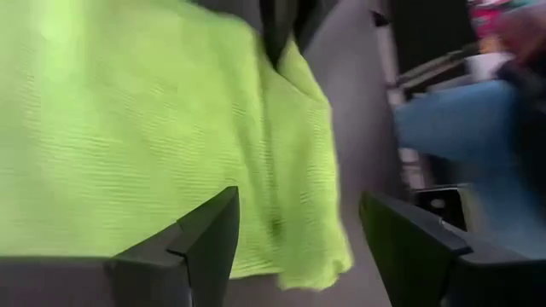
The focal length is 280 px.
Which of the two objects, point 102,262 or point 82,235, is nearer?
point 102,262

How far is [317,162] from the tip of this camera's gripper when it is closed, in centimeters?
4.1

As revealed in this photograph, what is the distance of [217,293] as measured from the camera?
80 mm

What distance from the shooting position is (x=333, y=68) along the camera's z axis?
25.4cm

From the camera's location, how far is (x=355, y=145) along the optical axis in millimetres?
248

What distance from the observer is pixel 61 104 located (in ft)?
0.392

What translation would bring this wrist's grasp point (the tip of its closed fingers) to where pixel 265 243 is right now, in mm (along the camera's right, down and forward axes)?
(-15, 30, 44)

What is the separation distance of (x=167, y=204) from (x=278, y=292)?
0.288ft

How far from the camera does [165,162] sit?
138 millimetres

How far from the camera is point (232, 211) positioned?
0.089 meters

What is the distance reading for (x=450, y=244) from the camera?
63 mm

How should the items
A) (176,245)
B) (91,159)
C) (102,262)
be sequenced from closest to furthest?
(102,262) → (176,245) → (91,159)

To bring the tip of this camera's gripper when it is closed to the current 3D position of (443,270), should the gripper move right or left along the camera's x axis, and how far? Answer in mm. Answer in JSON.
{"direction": "right", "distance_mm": 28}

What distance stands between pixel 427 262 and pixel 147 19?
16.9 cm

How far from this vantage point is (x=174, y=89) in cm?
14.9

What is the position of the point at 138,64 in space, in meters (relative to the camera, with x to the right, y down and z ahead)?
(-0.071, -0.048, 0.143)

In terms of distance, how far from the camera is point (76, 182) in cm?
11.6

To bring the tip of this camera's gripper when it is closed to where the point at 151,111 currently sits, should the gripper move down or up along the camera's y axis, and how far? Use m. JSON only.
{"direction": "up", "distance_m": 0.042}

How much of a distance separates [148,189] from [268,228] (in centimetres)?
6.7

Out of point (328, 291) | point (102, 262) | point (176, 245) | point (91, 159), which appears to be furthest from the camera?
point (328, 291)

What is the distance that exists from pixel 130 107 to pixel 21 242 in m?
0.070

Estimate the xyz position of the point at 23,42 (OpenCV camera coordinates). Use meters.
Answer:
(-0.107, -0.048, 0.116)

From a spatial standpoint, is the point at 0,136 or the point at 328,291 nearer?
the point at 0,136

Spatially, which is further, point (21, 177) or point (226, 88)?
point (226, 88)

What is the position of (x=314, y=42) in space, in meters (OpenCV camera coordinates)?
(0.035, -0.101, 0.245)

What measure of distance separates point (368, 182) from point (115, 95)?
0.672 feet
